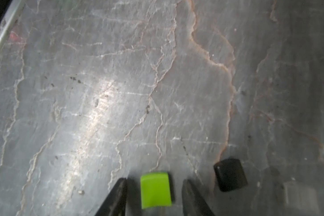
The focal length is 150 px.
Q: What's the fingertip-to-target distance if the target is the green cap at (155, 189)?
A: 0.5 cm.
